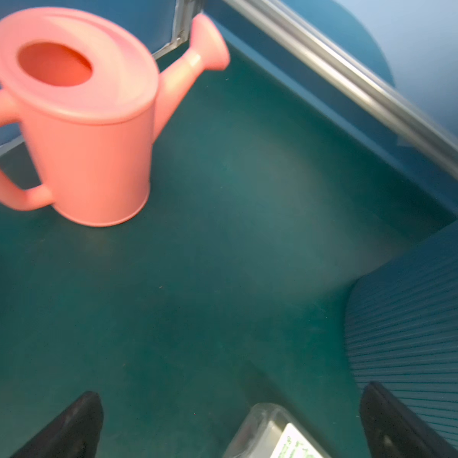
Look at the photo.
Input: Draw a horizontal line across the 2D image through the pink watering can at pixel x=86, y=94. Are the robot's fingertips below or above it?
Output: below
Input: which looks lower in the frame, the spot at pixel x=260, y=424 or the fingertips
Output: the spot at pixel x=260, y=424
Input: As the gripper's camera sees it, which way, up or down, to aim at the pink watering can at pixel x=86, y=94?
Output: up
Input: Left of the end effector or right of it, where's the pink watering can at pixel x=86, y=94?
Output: left
